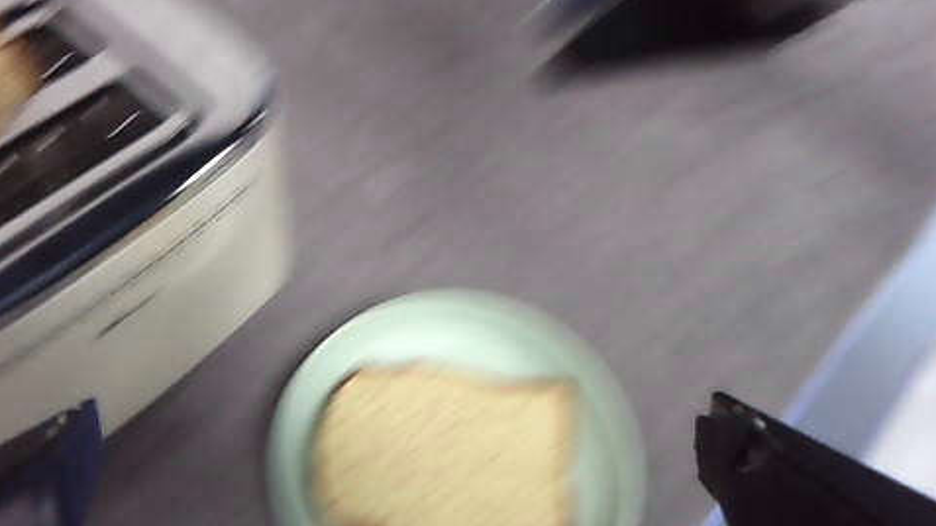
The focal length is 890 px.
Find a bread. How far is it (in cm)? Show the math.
Location: (493, 456)
Edge pixels: (312, 454), (567, 483)
Size in pixels = √((567 − 312)² + (483 − 454)²) = 257 px
Physical size ≈ 14.6 cm
Distance = focal length × physical size / size in pixels = 890 × 14.6 / 257 = 50.6 cm
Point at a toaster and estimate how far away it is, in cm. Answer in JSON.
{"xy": [73, 265], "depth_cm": 36.5}
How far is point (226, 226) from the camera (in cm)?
43.8
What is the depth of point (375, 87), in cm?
67.4
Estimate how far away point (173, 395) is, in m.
0.529
